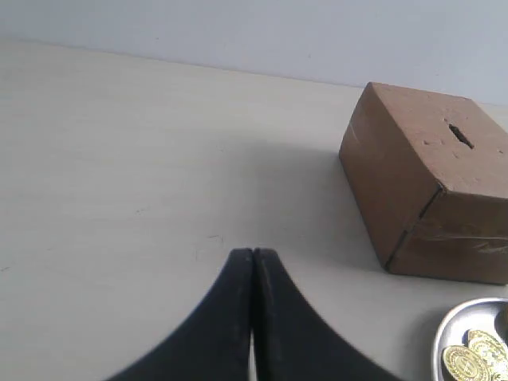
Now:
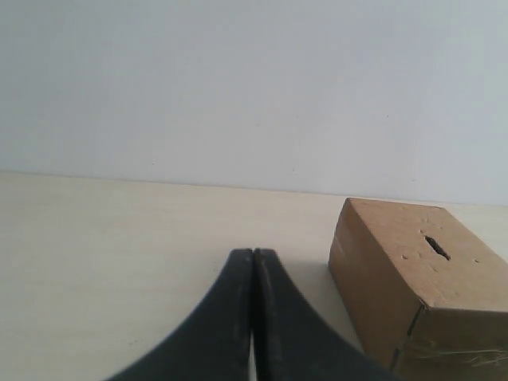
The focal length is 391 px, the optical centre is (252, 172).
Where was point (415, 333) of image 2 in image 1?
[427, 216]
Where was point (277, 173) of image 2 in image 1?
[291, 58]
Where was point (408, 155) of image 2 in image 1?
[436, 46]
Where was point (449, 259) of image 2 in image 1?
[472, 148]
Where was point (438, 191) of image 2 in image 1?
[460, 88]
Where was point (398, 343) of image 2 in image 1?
[407, 225]
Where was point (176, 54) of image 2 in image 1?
out of view
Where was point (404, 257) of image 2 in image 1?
[426, 143]
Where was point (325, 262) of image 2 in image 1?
[336, 151]
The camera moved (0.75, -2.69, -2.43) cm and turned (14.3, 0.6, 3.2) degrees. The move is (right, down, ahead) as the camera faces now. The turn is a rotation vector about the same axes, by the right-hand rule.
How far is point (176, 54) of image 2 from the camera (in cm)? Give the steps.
In image 1: out of view, so can't triangulate
Depth: about 60.4 cm
